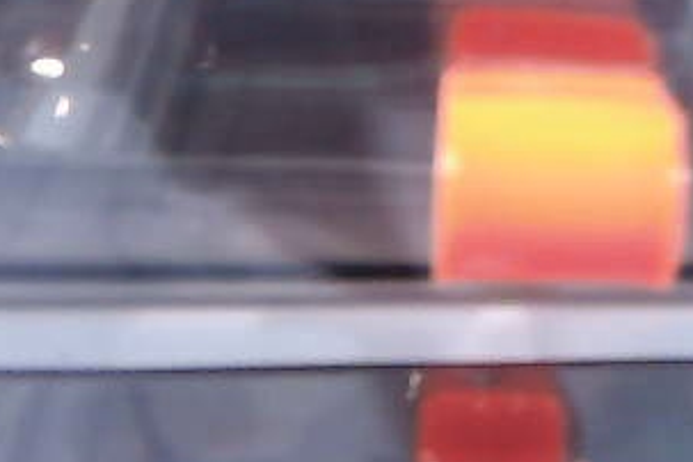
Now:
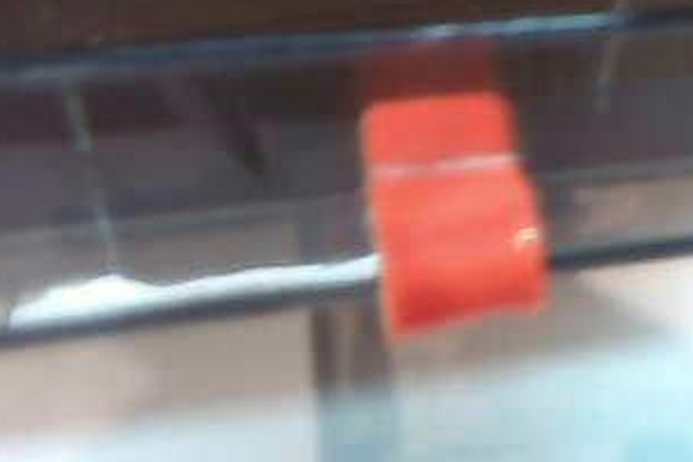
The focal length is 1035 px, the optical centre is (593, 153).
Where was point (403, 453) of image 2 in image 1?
out of view
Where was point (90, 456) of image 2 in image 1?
out of view
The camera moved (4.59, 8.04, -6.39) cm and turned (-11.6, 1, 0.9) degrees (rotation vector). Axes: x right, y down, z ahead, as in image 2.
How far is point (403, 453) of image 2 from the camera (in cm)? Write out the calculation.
Match in image 1: out of view, so can't triangulate
Depth: about 21.7 cm
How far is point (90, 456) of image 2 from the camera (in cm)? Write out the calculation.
Match in image 1: out of view, so can't triangulate
Depth: about 20.8 cm
